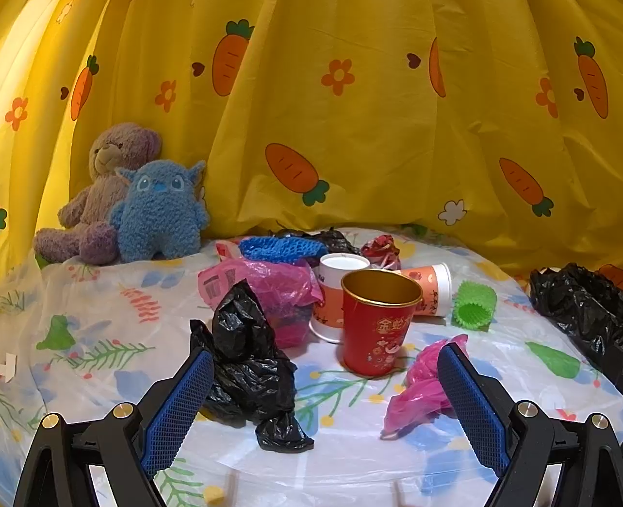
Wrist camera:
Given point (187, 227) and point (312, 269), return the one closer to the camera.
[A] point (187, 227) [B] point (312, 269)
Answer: [B] point (312, 269)
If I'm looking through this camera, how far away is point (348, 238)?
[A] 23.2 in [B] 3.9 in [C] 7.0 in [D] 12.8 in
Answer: [A] 23.2 in
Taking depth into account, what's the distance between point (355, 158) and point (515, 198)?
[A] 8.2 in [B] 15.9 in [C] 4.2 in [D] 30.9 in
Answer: [B] 15.9 in
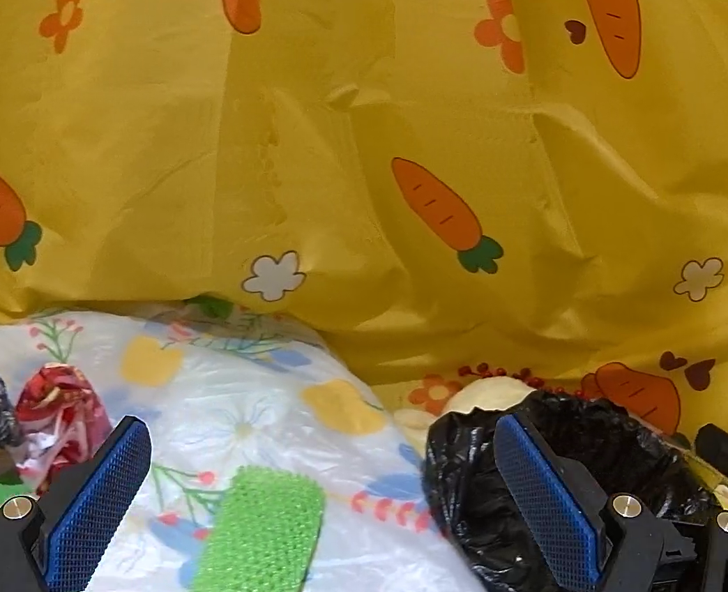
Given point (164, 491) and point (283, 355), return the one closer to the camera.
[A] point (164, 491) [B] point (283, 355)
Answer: [A] point (164, 491)
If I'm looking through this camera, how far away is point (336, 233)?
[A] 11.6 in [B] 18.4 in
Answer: [B] 18.4 in
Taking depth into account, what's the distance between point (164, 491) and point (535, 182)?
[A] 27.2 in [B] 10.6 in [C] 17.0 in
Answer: [C] 17.0 in
